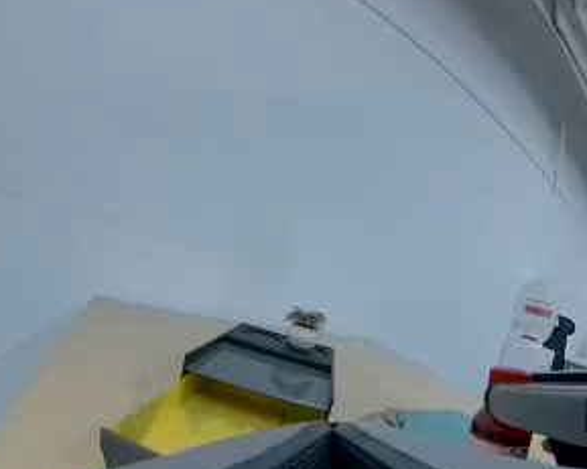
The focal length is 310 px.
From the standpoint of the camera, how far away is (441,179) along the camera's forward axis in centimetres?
140.4

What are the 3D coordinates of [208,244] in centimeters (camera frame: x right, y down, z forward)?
(-27.4, 3.0, 98.0)

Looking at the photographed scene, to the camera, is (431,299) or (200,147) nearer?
(200,147)

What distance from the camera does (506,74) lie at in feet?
5.445

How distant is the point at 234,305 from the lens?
1.018 meters

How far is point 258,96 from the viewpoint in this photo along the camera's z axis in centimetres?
102.6

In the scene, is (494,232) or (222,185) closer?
(222,185)

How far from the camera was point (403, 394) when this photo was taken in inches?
24.05

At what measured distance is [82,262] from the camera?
82.6 cm

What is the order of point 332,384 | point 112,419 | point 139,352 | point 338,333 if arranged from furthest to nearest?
point 338,333
point 139,352
point 332,384
point 112,419

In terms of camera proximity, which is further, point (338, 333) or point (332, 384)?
point (338, 333)

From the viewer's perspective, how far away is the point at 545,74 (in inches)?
76.04

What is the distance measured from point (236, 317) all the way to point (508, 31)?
8.288 ft

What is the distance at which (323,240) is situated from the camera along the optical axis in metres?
1.150

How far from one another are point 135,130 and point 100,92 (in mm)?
161

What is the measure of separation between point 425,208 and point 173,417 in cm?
133.3

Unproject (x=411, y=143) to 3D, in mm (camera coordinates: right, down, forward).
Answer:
(524, -425, 1311)

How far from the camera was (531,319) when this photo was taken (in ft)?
5.609

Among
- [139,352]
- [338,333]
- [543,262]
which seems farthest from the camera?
[543,262]

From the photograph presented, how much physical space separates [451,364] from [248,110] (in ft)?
5.477

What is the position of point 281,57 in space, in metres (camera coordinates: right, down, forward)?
(-0.054, -0.640, 1.050)

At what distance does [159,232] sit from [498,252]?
184.9cm

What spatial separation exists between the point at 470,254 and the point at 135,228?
159.8cm
